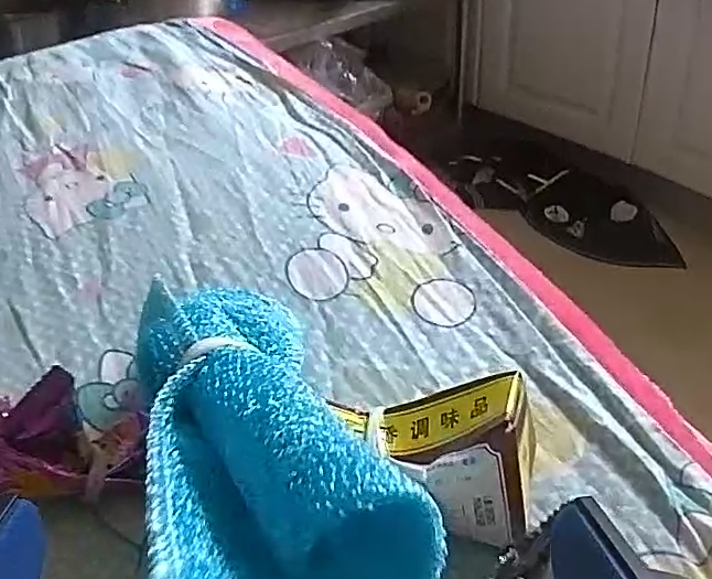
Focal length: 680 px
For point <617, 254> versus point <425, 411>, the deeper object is point <617, 254>.
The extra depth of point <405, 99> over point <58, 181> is 0.97 m.
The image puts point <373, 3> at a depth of 1.24 m.
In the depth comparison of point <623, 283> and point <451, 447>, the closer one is point <451, 447>.
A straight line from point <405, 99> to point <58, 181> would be 1.06 m long.
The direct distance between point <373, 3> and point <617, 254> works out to 0.69 m.
